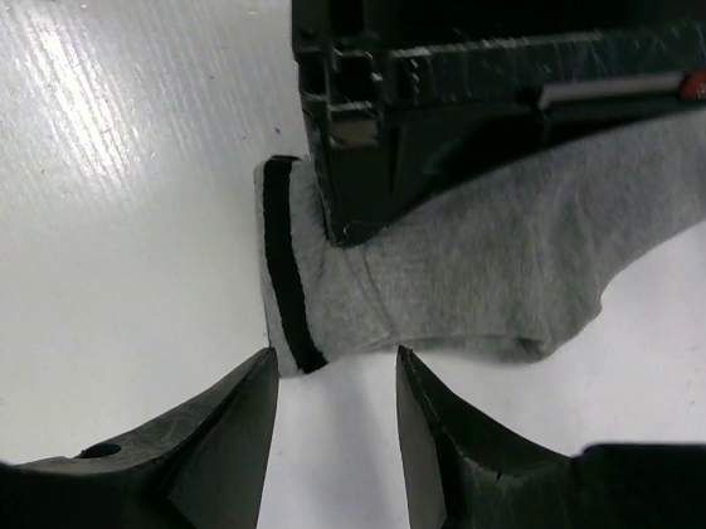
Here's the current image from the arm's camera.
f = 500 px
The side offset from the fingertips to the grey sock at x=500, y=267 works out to 0.068 m to the right.
